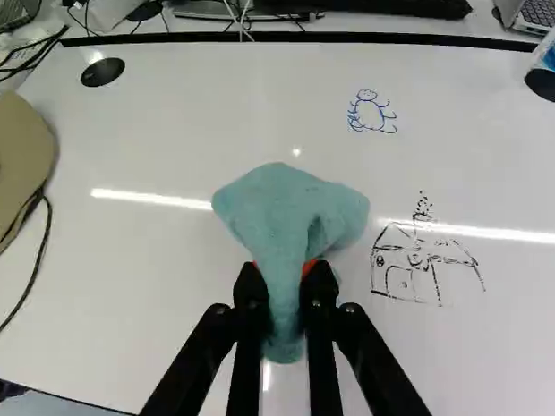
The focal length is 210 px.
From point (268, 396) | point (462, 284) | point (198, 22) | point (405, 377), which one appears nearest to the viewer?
point (405, 377)

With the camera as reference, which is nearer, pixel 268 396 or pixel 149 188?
pixel 268 396

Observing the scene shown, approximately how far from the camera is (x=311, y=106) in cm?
35.7

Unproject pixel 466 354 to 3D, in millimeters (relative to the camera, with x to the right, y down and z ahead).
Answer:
(187, 145, 193)

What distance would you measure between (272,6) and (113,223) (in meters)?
0.517

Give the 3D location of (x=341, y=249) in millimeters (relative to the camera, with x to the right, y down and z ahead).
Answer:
(76, 50, 249)

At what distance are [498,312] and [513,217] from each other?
12.3cm

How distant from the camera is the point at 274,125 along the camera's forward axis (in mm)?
344

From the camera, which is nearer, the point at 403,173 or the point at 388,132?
the point at 403,173

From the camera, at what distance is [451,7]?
41.7cm

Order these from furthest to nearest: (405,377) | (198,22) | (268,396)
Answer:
(198,22) → (268,396) → (405,377)

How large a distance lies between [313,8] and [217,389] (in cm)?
65.6

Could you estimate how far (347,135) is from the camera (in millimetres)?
326

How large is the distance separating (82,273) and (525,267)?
0.520 m

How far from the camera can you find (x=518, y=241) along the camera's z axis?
0.237m

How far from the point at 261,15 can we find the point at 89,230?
51.1cm

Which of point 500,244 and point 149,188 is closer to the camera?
point 500,244

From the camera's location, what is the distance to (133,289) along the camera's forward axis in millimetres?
246

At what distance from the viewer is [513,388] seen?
0.176 m

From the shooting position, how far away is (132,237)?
0.276 m

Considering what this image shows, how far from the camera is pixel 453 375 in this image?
0.611 feet

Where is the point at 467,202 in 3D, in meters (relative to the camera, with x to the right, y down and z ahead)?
(0.243, -0.007, 0.264)

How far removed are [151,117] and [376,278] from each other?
418 millimetres
